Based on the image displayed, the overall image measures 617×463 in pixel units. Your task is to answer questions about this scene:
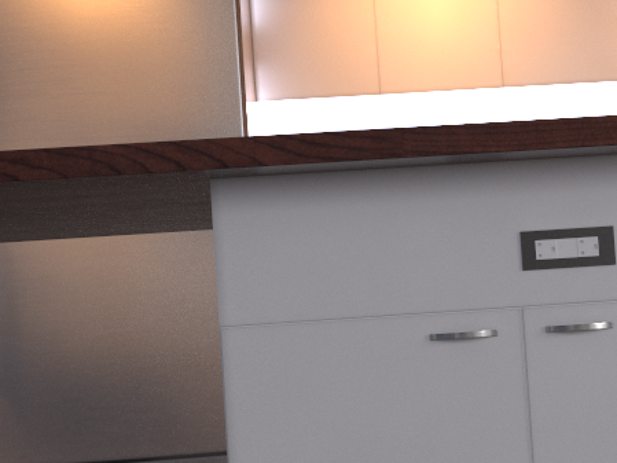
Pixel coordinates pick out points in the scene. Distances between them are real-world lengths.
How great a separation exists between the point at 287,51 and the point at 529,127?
292 cm

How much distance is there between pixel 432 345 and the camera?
2.07m

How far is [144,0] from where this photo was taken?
4214 mm

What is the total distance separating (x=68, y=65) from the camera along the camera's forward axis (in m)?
4.20

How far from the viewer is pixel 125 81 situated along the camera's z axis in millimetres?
4192

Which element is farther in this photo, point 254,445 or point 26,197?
point 26,197

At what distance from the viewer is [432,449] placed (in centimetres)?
205

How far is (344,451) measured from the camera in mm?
2057

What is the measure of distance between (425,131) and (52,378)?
2.48m

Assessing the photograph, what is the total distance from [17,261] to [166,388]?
656 millimetres

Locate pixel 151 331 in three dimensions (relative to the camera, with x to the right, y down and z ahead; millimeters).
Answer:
(-522, 338, 4125)

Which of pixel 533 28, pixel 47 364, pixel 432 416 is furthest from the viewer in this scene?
pixel 533 28

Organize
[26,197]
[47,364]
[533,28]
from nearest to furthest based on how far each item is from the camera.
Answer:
1. [26,197]
2. [47,364]
3. [533,28]

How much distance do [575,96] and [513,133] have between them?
3155 millimetres

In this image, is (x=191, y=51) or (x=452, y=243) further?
(x=191, y=51)

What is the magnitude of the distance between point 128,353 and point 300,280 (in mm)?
2148

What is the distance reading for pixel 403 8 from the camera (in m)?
4.81

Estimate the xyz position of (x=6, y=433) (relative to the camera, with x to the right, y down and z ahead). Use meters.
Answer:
(-1.00, 0.68, 4.13)

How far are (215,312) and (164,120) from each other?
0.67 m

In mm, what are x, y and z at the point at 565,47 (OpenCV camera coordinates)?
(1016, -728, 4784)

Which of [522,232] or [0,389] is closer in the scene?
[522,232]

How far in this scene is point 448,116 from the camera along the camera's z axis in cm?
501

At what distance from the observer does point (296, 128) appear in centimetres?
502
